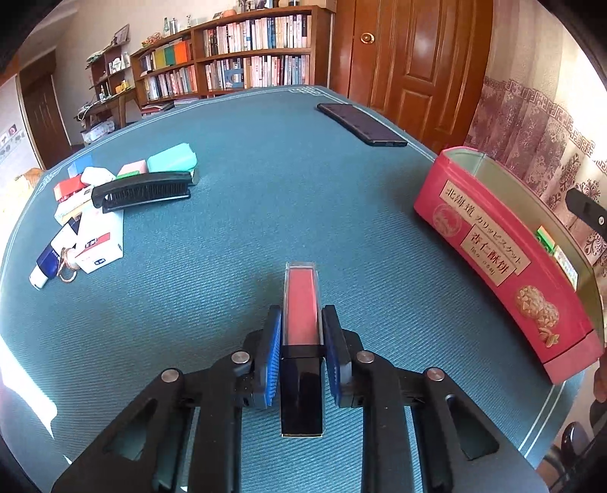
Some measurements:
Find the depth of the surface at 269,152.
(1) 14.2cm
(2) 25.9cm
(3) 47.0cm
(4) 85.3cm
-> 2
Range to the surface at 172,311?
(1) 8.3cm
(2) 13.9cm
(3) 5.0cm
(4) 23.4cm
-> 2
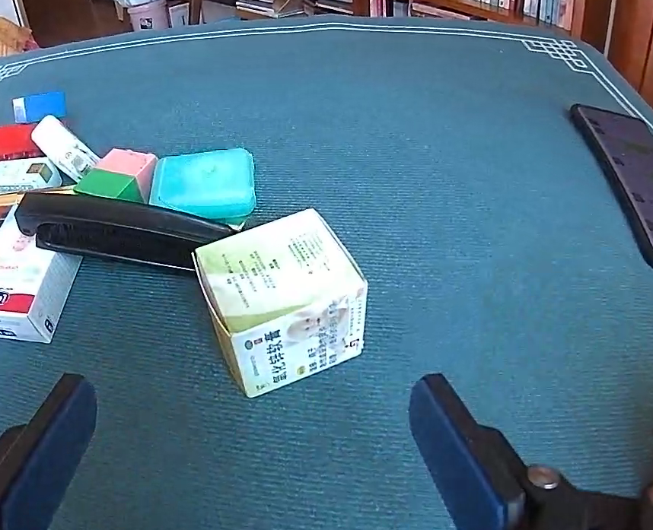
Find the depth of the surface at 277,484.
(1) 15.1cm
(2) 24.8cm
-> 1
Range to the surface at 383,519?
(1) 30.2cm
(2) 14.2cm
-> 2
